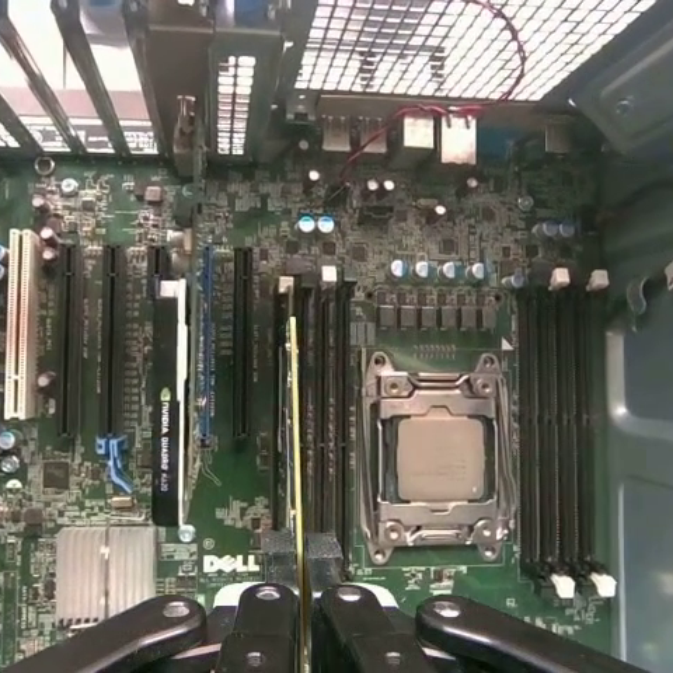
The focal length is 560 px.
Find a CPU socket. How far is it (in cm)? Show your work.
Position in the image: (435, 466)
Edges: (430, 373), (439, 544)
Span in the image = sqrt((439 - 430)**2 + (544 - 373)**2) = 171 px
Actual span ~ 8.3 cm
Distance = focal length * actual span / span in the image = 560 * 8.3 / 171 = 27.2 cm
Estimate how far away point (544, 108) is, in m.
0.25
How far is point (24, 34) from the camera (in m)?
0.17
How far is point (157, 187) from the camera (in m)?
0.27
